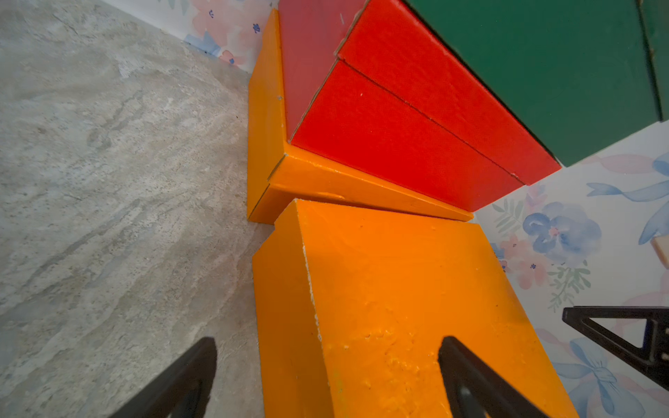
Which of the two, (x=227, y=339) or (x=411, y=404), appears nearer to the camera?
(x=411, y=404)

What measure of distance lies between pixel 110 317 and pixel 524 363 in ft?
1.31

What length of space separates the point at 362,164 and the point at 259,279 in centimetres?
14.8

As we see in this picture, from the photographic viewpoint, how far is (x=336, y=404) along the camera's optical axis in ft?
0.43

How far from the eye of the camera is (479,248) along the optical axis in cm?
32.8

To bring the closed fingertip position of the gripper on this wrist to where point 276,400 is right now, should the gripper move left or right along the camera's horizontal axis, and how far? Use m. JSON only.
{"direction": "left", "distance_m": 0.042}

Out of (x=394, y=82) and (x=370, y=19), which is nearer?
(x=370, y=19)

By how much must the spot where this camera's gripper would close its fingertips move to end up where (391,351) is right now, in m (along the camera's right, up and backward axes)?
(0.044, -0.042, -0.073)

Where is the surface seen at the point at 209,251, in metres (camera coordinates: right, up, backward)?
(-0.121, -0.036, -0.236)

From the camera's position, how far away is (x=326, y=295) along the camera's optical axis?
160 mm

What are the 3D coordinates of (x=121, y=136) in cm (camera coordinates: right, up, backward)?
(-21.4, 7.4, -24.0)

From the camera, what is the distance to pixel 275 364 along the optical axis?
0.627 ft

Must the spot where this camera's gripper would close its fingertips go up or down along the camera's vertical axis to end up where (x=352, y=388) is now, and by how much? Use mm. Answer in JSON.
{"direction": "down", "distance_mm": 48}

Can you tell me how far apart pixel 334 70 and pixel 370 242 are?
5.01 inches

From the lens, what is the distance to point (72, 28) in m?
0.26

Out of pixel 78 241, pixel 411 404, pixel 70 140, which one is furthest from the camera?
pixel 70 140

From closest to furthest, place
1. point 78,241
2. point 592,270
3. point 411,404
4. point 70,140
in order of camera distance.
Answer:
1. point 411,404
2. point 78,241
3. point 70,140
4. point 592,270

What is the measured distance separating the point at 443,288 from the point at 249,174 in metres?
0.25

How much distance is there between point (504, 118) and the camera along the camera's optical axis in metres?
0.20

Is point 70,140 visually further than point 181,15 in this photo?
No

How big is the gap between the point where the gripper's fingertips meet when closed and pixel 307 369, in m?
0.07

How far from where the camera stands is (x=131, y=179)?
227 mm

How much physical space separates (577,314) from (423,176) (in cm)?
22.2

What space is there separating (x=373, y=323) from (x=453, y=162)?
180 millimetres

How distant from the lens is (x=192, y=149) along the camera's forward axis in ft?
0.91

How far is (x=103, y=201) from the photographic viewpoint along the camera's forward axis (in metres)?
0.21

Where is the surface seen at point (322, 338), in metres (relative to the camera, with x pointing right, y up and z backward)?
(-0.005, -0.072, -0.145)
